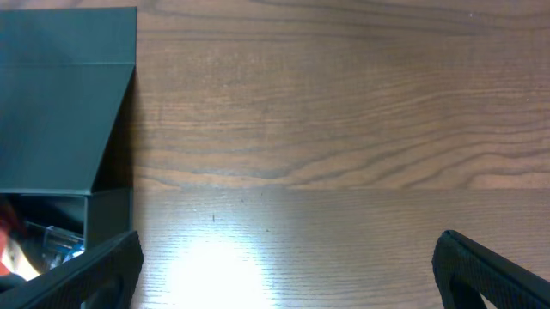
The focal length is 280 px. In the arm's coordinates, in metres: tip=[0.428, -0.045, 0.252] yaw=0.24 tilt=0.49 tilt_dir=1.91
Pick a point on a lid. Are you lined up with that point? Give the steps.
Lid: at (67, 47)
Spot straight below the gripper: (284, 191)
Error right in the image: about -0.300 m
Error up in the image: about 0.196 m
Image right, in the arm's axes = (cos(yaw), sin(yaw)) = (cos(0.24), sin(0.24)) = (0.971, 0.238)
Image up, in the arm's axes = (-sin(yaw), cos(yaw)) = (-0.238, 0.971)
Move = error right * image right + error up * image up = -0.300 * (0.971, 0.238) + 0.196 * (-0.238, 0.971) = (-0.338, 0.119) m
Goal = tip + move = (0.428, -0.045) + (-0.338, 0.119) = (0.090, 0.074) m
Length of the move = sqrt((-0.338)^2 + 0.119^2) = 0.358 m
Lined up (within 0.02 m)? 0.358 >= 0.02, so no
